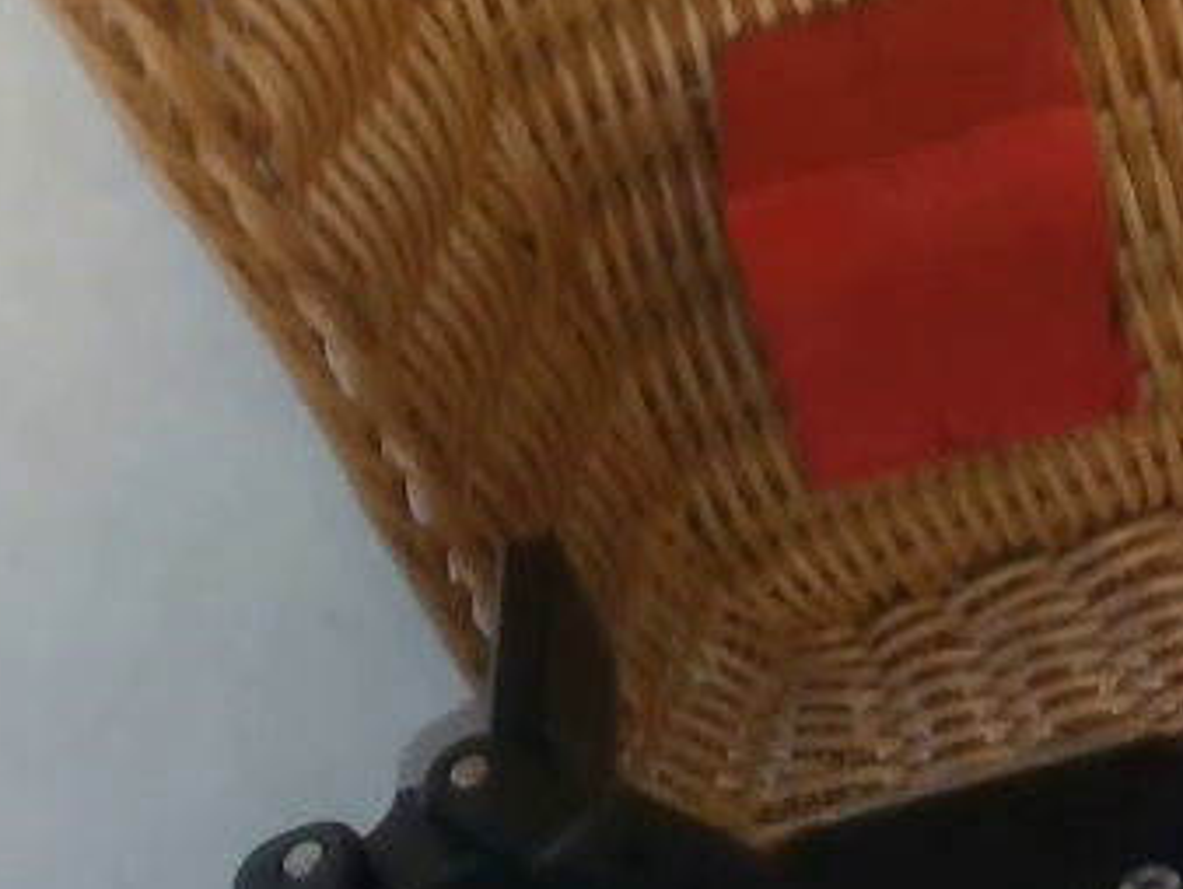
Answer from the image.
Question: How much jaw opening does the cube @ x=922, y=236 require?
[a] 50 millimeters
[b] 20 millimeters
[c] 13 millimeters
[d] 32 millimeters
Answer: a

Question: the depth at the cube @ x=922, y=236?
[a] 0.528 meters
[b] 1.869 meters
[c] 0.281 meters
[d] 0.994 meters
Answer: c

